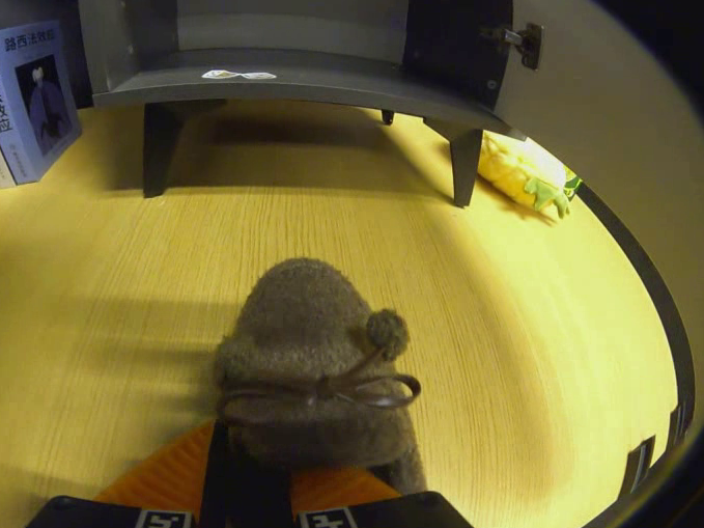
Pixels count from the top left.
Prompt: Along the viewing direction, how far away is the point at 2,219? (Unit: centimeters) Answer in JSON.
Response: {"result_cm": 21.2}

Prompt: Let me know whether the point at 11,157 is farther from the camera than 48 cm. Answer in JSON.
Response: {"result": false}

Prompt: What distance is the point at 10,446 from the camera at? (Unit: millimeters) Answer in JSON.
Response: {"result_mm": 94}

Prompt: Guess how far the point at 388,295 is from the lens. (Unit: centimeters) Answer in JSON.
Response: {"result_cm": 25.2}

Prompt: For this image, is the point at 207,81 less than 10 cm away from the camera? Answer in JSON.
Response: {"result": false}

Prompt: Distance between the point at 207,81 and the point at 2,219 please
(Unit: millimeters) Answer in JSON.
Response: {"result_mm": 281}

